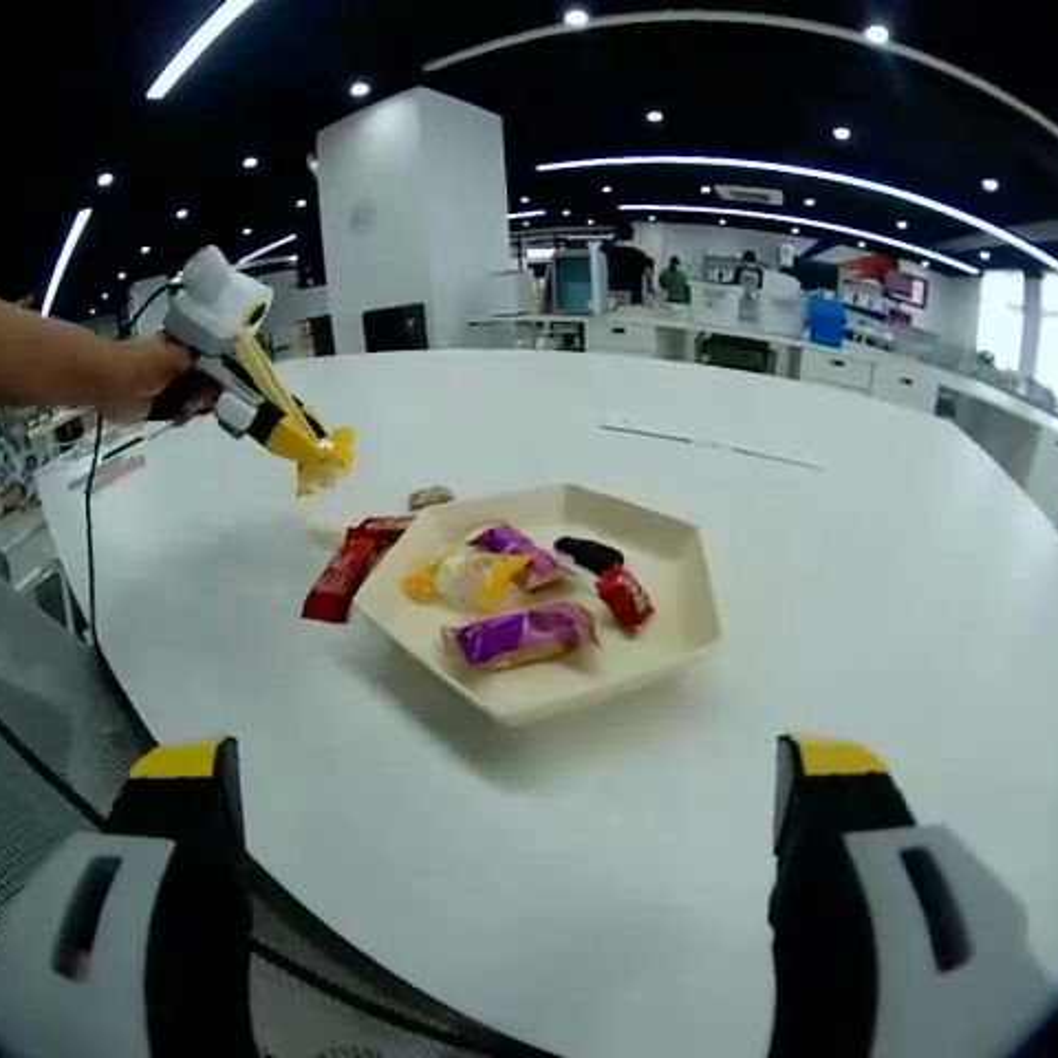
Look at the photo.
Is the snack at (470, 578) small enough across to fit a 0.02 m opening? no
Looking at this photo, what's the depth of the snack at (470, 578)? roughly 0.280 m
